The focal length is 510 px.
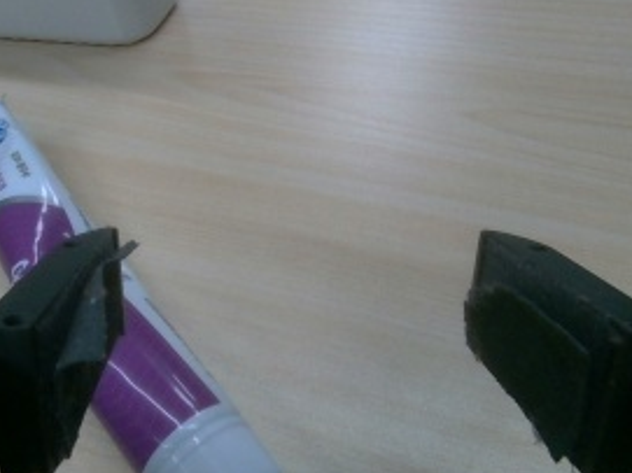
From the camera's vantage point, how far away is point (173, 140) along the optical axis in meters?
0.23

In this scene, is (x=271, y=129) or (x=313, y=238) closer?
(x=313, y=238)

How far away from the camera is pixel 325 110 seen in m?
0.25

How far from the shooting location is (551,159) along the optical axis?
228 millimetres

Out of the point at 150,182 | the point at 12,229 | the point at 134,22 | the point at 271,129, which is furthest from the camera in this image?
the point at 134,22

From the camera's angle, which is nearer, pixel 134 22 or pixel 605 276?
pixel 605 276

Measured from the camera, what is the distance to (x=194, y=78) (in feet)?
0.86

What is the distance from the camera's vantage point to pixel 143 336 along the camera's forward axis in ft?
0.46

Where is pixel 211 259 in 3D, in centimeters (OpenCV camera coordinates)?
(-4.1, 0.9, 19.3)

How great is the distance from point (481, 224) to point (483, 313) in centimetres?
11.8

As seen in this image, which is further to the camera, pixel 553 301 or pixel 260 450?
pixel 260 450

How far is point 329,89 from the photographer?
0.845 ft

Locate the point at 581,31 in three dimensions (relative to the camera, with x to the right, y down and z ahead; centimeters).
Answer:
(13.9, -10.9, 28.5)

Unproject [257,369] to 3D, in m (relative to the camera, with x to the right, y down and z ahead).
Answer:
(-0.020, 0.044, 0.167)

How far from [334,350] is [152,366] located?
6.4 cm

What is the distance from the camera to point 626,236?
20.2 centimetres

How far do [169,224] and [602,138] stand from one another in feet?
0.62

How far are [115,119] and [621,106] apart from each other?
238 millimetres

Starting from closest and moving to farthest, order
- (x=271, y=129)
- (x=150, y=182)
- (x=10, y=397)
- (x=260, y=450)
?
(x=10, y=397) < (x=260, y=450) < (x=150, y=182) < (x=271, y=129)

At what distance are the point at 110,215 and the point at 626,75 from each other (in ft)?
0.82

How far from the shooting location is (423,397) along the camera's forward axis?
0.537 ft

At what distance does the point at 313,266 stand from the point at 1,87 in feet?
0.69

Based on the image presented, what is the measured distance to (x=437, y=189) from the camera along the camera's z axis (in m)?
0.22
